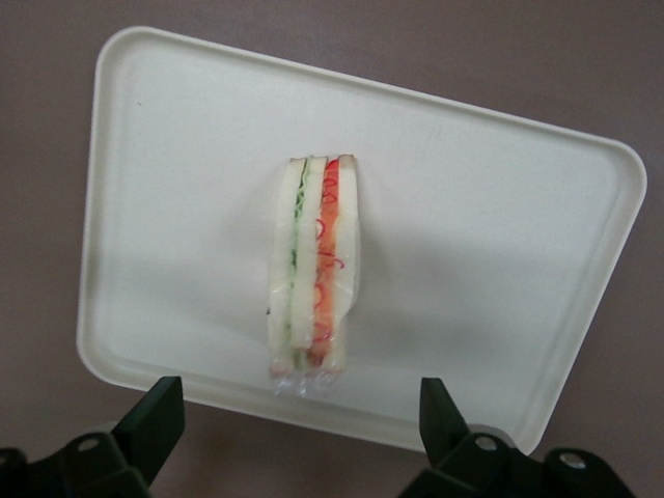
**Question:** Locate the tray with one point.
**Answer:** (498, 259)

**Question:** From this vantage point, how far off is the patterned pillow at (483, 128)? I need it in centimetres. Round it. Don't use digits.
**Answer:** Not visible.

